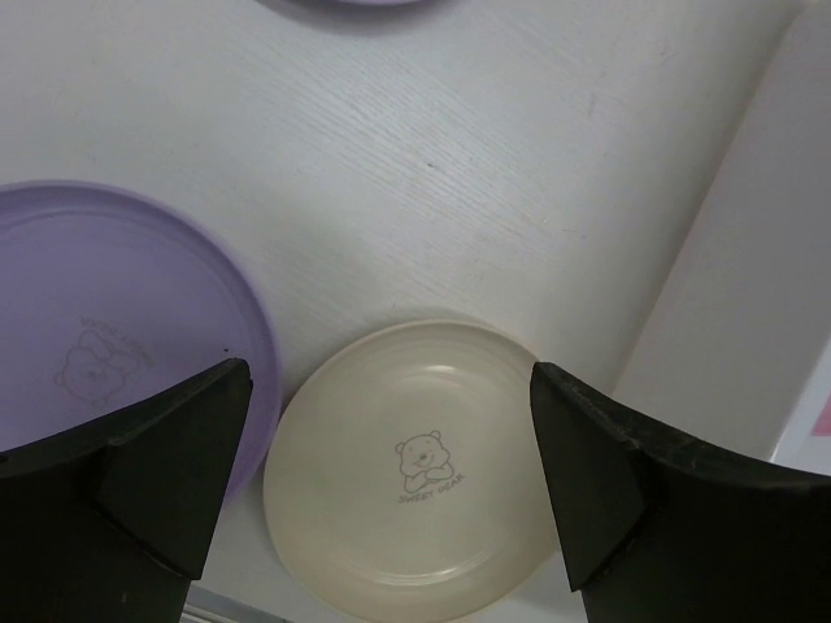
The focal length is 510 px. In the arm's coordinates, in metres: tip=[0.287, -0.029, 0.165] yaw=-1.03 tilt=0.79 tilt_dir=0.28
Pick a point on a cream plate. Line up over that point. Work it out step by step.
Cream plate: at (416, 469)
Spot straight below the gripper: (331, 311)
Gap right in the image ≈ 0.051 m
Gap up in the image ≈ -0.103 m
Image right, in the arm's axes = (cos(yaw), sin(yaw)) = (cos(-1.03), sin(-1.03)) = (0.515, -0.857)
Image up, in the arm's axes = (-sin(yaw), cos(yaw)) = (0.857, 0.515)
Move = gap right · image right + gap up · image up = 0.051 · (0.515, -0.857) + (-0.103) · (0.857, 0.515) = (-0.062, -0.097) m
Goal = tip + move = (0.287, -0.029) + (-0.062, -0.097) = (0.225, -0.126) m
Distance to move = √((-0.062)² + (-0.097)²) = 0.115 m
Already lined up (within 0.02 m)? 0.115 ≥ 0.02, so no
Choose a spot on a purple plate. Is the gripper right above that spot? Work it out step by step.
Purple plate: at (118, 326)
Spot straight below the gripper: (331, 311)
Gap right in the image ≈ -0.116 m
Gap up in the image ≈ -0.005 m
Image right, in the arm's axes = (cos(yaw), sin(yaw)) = (cos(-1.03), sin(-1.03)) = (0.515, -0.857)
Image up, in the arm's axes = (-sin(yaw), cos(yaw)) = (0.857, 0.515)
Move = gap right · image right + gap up · image up = -0.116 · (0.515, -0.857) + (-0.005) · (0.857, 0.515) = (-0.064, 0.097) m
Goal = tip + move = (0.287, -0.029) + (-0.064, 0.097) = (0.223, 0.068) m
Distance to move = √((-0.064)² + 0.097²) = 0.116 m
Lined up (within 0.02 m)? 0.116 ≥ 0.02, so no
